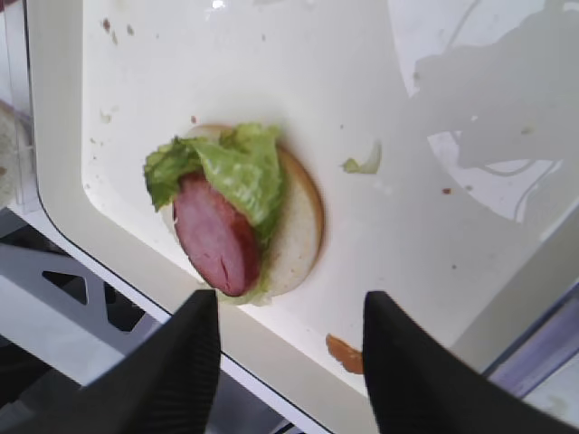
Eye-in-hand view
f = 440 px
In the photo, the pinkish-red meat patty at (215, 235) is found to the left of the gripper.
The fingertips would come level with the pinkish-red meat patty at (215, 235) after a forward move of 7.4 cm.
